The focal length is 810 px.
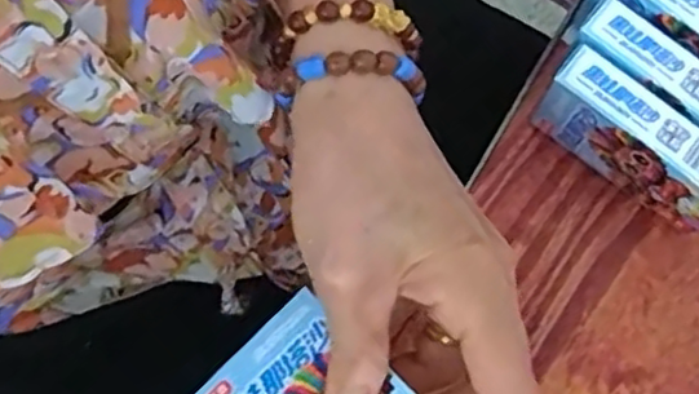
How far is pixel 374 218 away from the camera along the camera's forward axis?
0.263m

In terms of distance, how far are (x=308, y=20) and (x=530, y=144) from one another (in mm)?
160

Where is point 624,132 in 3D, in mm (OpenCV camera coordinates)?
(114, -27, 327)

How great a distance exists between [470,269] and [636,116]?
4.65 inches

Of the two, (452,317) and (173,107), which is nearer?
(452,317)

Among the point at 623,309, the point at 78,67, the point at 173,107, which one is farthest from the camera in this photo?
the point at 623,309

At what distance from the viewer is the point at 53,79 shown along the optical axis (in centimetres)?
25.1

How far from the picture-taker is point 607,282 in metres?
0.378

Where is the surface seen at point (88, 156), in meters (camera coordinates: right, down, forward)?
(-0.093, -0.015, 0.298)

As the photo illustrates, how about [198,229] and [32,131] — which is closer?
[32,131]

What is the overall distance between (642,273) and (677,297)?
2.0 centimetres

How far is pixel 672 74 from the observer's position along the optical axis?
12.81 inches

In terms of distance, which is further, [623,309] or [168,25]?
[623,309]

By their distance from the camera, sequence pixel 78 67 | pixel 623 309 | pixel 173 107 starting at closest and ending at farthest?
pixel 78 67 < pixel 173 107 < pixel 623 309

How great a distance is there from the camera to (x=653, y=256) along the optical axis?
1.242ft

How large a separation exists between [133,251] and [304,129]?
157 mm

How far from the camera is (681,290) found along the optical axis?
0.375 m

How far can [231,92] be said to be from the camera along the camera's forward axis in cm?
28.5

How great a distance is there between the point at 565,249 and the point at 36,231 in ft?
0.776

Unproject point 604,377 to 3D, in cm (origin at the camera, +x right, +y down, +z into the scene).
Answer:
(11.8, 8.4, 37.2)

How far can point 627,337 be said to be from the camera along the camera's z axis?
0.373 meters

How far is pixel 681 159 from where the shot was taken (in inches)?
12.62

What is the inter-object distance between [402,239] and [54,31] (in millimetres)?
121
